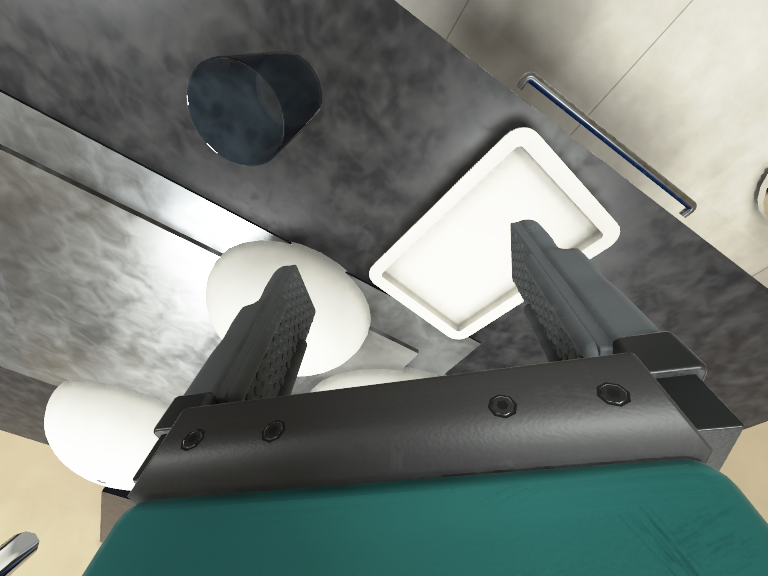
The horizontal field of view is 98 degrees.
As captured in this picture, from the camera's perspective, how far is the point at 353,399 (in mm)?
67

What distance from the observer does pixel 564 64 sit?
117.9cm

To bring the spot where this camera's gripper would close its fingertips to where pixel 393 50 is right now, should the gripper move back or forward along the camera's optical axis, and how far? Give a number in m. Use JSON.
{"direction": "forward", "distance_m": 0.286}

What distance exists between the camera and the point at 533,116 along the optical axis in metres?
0.468

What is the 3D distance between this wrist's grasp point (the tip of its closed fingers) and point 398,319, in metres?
0.579

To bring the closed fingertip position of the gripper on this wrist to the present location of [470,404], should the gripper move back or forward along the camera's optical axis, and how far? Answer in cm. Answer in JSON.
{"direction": "back", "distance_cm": 9.3}

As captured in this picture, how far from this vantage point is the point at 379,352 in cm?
78.2

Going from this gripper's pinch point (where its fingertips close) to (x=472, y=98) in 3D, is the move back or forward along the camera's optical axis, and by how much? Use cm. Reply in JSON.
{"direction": "forward", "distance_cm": 31.0}

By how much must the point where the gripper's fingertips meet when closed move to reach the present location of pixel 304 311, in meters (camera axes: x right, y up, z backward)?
(-0.045, -0.018, 0.001)

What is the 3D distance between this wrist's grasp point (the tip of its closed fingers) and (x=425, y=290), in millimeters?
524

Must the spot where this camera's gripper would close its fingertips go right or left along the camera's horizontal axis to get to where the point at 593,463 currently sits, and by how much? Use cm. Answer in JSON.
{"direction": "right", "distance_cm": 2.1}

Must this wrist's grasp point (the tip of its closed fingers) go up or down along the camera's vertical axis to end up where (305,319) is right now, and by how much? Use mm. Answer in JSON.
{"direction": "down", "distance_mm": 22}

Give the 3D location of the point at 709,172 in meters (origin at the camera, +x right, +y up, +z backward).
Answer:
(1.308, 0.464, -1.341)

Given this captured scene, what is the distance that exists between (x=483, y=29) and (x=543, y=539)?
1.471 m

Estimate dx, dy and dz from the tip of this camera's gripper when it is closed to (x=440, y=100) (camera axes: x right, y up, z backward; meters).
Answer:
(0.070, 0.255, -0.315)

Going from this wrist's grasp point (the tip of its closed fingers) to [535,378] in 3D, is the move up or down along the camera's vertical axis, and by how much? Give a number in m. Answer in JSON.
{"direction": "down", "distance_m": 0.024}

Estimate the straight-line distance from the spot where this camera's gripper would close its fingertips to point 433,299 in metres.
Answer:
0.539

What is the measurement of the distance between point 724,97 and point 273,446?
1.811 metres

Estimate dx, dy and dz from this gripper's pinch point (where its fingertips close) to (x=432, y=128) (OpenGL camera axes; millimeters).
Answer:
(62, 227, -339)

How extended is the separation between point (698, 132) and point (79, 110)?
1851mm
